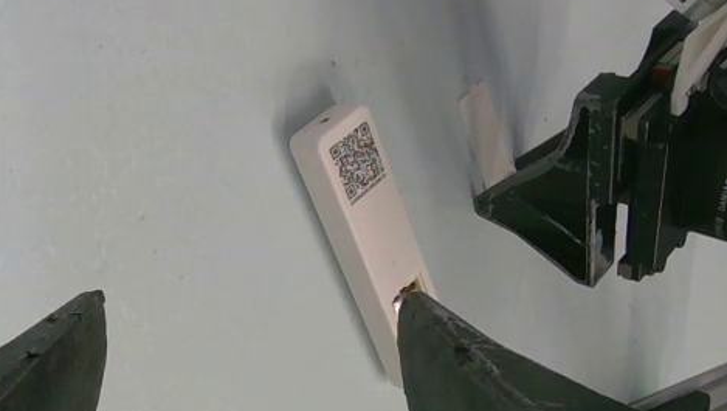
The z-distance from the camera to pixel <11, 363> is 9.3 cm.
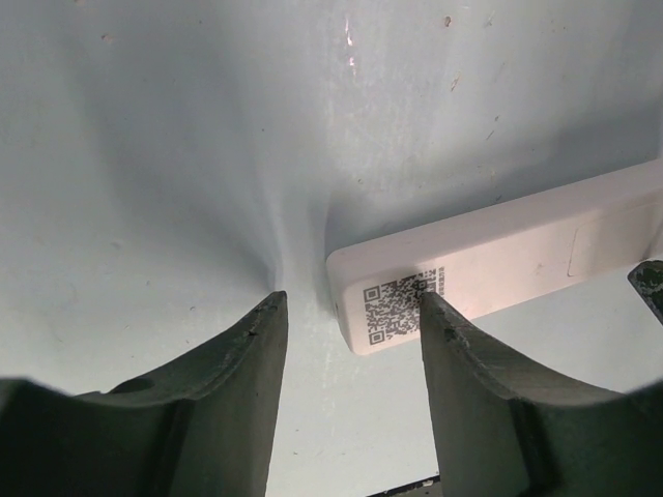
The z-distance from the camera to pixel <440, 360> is 11.1 cm.
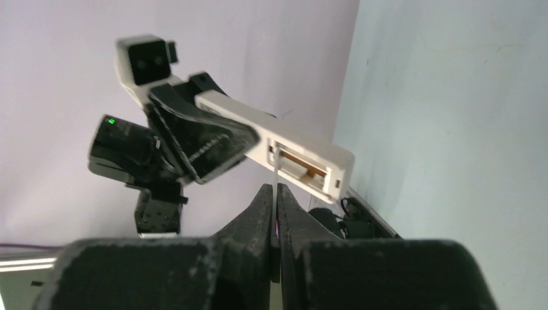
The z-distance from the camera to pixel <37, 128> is 62.2 cm.
